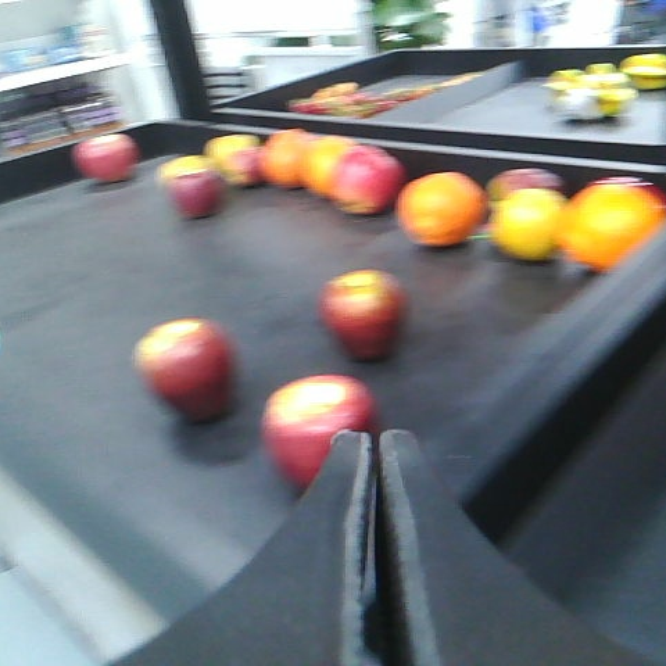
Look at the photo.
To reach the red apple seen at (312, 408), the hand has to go left.
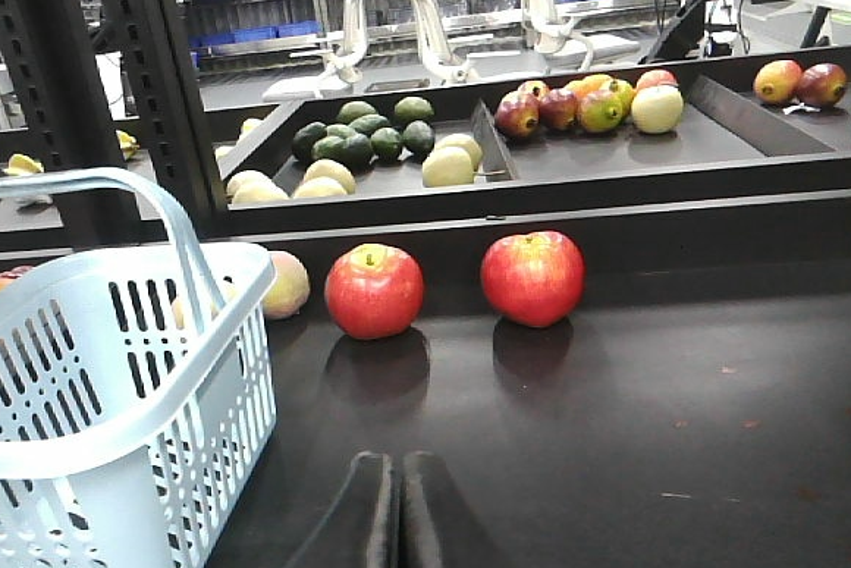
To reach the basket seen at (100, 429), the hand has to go left.
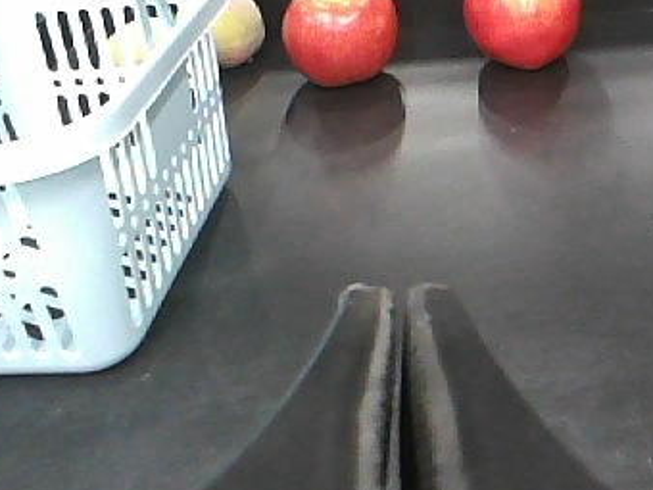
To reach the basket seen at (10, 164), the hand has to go left.
